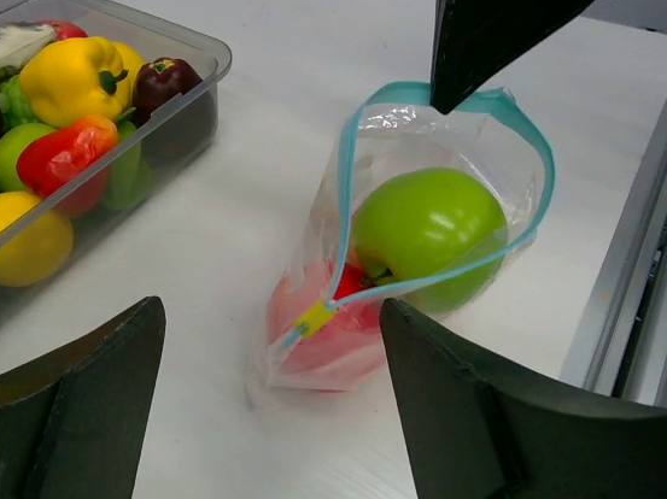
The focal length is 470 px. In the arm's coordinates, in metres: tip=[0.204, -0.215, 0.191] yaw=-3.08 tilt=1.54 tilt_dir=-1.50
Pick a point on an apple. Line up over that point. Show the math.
Apple: at (429, 221)
Going straight down, the gripper lands at: (301, 466)
Error right in the picture ≈ 0.070 m
Error up in the picture ≈ 0.082 m
Picture right, in the arm's axes = (cos(yaw), sin(yaw)) = (cos(-3.08), sin(-3.08)) = (-0.998, -0.062)
Picture up, in the arm's axes = (-sin(yaw), cos(yaw)) = (0.062, -0.998)
Move = error right × picture right + error up × picture up = 0.070 × (-0.998, -0.062) + 0.082 × (0.062, -0.998) = (-0.065, -0.086) m
New position = tip + move = (0.204, -0.215) + (-0.065, -0.086) = (0.139, -0.301) m
Distance to move = √((-0.065)² + (-0.086)²) = 0.108 m
Lined up before moving (within 0.02 m)? 0.108 ≥ 0.02, so no
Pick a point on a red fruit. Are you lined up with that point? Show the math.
Red fruit: at (57, 157)
Going straight down, the gripper lands at: (301, 466)
Error right in the picture ≈ -0.175 m
Error up in the picture ≈ 0.192 m
Picture right, in the arm's axes = (cos(yaw), sin(yaw)) = (cos(-3.08), sin(-3.08)) = (-0.998, -0.062)
Picture up, in the arm's axes = (-sin(yaw), cos(yaw)) = (0.062, -0.998)
Move = error right × picture right + error up × picture up = -0.175 × (-0.998, -0.062) + 0.192 × (0.062, -0.998) = (0.187, -0.181) m
New position = tip + move = (0.204, -0.215) + (0.187, -0.181) = (0.391, -0.396) m
Distance to move = √(0.187² + (-0.181)²) = 0.260 m
Lined up (within 0.02 m)? 0.260 ≥ 0.02, so no
